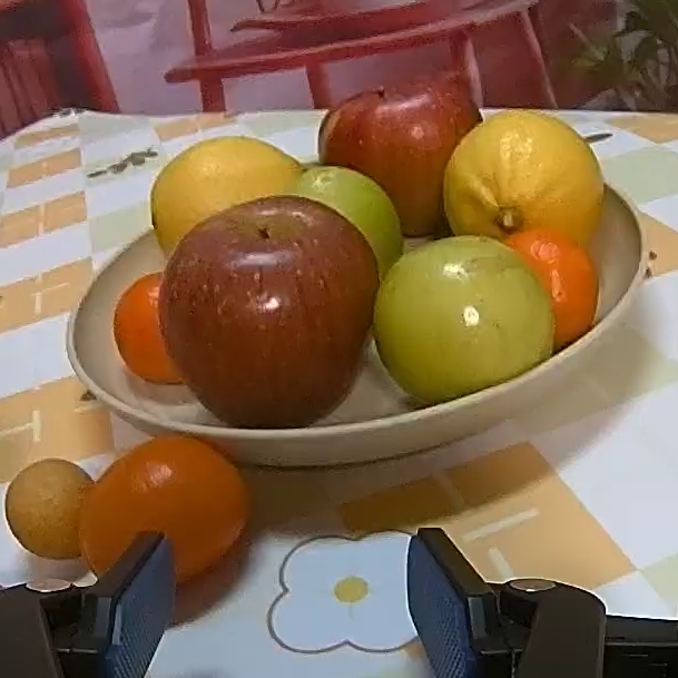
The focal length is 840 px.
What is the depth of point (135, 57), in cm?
87.7
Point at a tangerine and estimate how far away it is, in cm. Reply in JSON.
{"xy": [126, 315], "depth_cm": 26.7}
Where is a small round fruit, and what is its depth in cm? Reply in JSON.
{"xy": [46, 497], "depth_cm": 21.0}
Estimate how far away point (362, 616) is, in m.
0.18
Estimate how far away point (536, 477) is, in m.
0.20
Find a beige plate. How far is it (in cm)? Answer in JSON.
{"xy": [380, 426], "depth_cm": 19.3}
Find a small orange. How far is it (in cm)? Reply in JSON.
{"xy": [169, 487], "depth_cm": 19.0}
